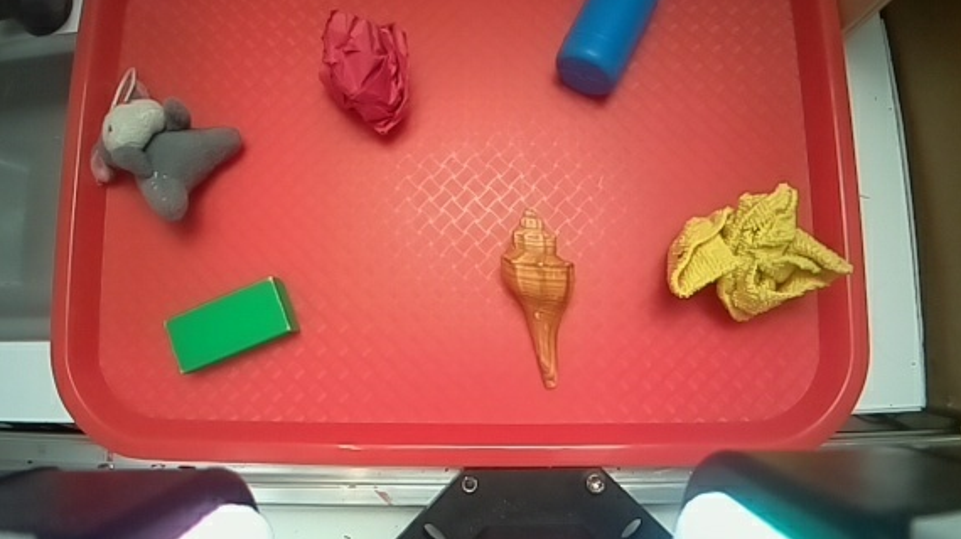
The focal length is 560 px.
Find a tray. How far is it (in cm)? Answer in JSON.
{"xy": [447, 415], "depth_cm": 27.4}
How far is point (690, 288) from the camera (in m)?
0.245
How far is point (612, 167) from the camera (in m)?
0.278
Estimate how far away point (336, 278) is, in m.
0.283
